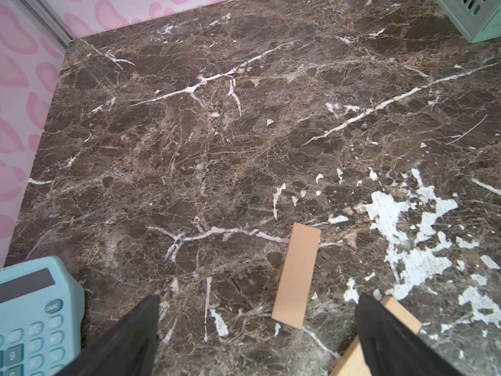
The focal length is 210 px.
Query: In this image, is the block at (292, 291) less than 200mm from the tips of the fingers?
Result: Yes.
Query: In this image, is the light blue calculator at (23, 303) less than 400mm from the tips of the fingers?
Result: Yes.
